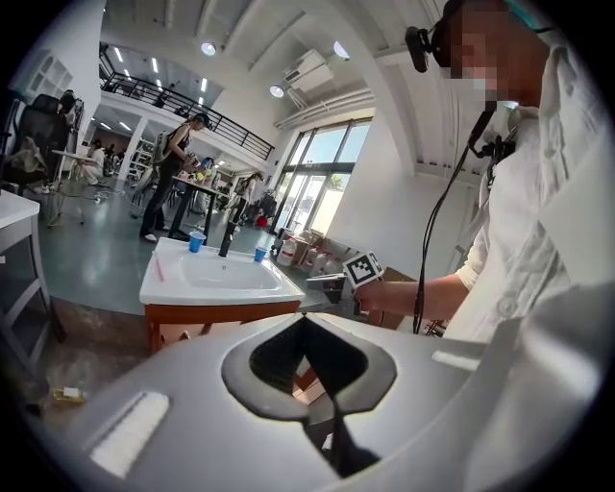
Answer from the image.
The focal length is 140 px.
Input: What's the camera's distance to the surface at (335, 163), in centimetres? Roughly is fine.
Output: 362
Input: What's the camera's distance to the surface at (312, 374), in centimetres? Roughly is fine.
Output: 49
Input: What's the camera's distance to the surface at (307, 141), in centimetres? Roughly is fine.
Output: 457
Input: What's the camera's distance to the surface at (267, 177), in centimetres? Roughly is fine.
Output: 538
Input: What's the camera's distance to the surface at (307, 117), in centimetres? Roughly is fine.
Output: 438
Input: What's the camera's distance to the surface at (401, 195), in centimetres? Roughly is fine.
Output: 216
